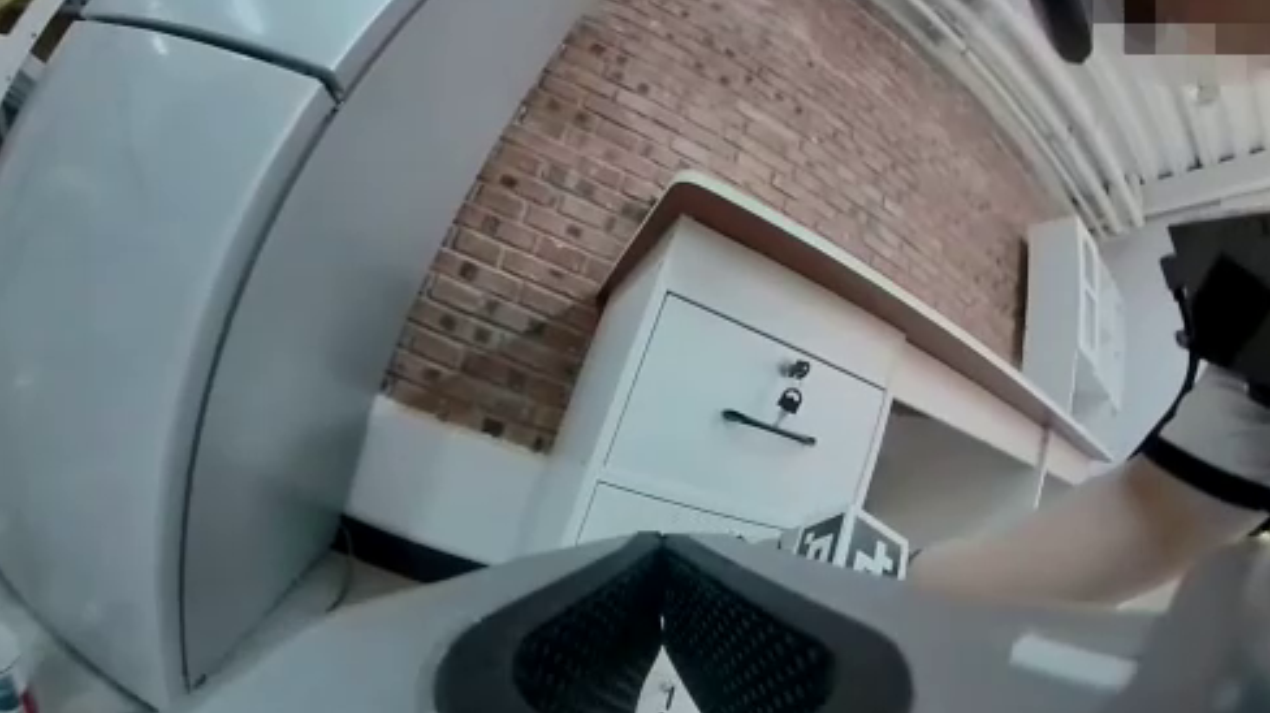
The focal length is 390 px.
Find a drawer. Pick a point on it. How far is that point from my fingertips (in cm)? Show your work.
Where the fingertips would meet: pixel (688, 519), depth ~ 11.0 cm
Drawer: pixel (706, 368), depth ~ 38.2 cm
Ahead = object depth - fingertip depth = 38.2 - 11.0 = 27.2 cm
Right of the fingertips ~ 3.7 cm
Down from the fingertips ~ -2.5 cm
Total distance = sqrt(ahead**2 + right**2 + down**2) = sqrt(27.2**2 + 3.7**2 + (-2.5)**2) = 27.6 cm
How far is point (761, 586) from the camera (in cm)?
7.6
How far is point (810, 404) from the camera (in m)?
0.41
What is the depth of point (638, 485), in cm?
35.5
